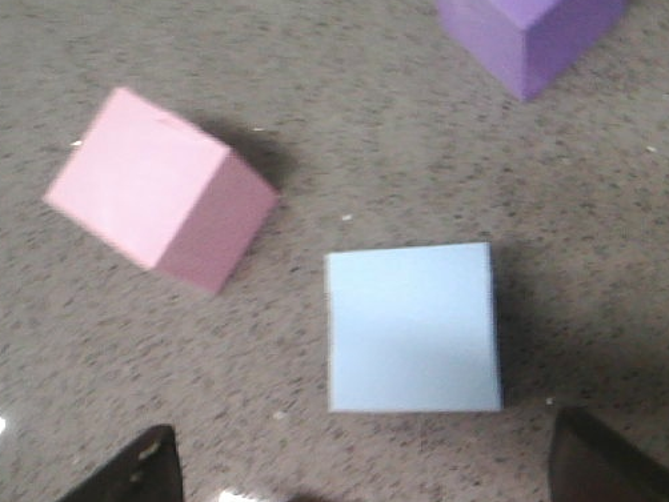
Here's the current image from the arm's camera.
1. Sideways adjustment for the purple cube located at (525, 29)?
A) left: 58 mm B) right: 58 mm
B)
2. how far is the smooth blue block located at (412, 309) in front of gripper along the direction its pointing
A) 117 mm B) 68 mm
A)
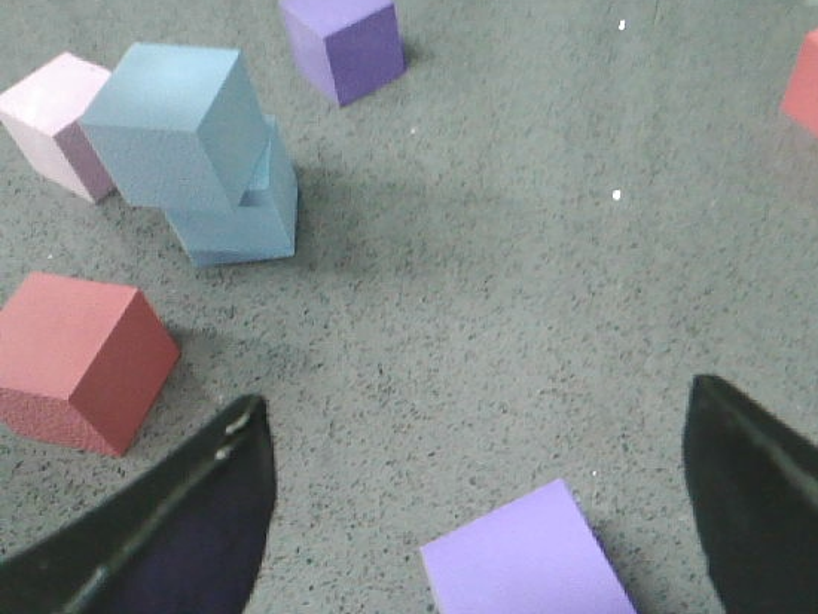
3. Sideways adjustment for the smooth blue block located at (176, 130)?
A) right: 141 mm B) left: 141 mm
B)
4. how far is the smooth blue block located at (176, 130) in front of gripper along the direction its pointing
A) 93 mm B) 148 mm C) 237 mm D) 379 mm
C)
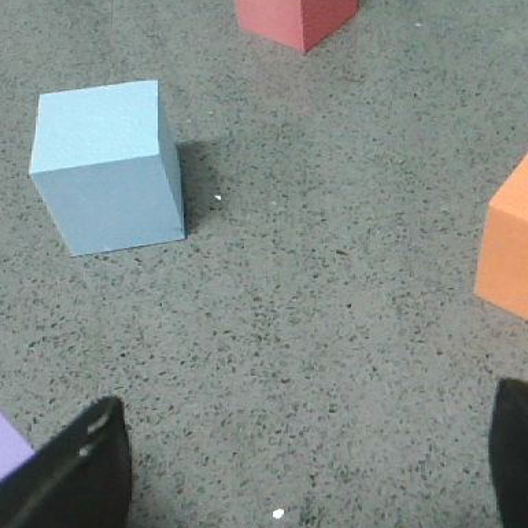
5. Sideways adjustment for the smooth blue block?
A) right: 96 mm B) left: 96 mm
B)
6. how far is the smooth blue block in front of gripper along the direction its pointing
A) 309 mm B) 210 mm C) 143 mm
B)
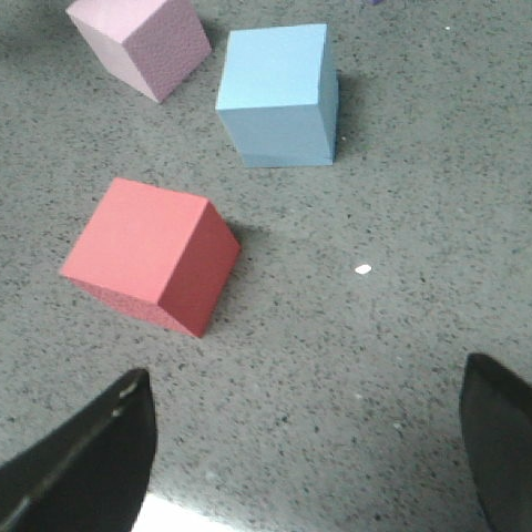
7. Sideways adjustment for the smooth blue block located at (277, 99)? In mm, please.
Left: 18 mm
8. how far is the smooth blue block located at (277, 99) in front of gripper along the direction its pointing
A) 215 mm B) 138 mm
A)
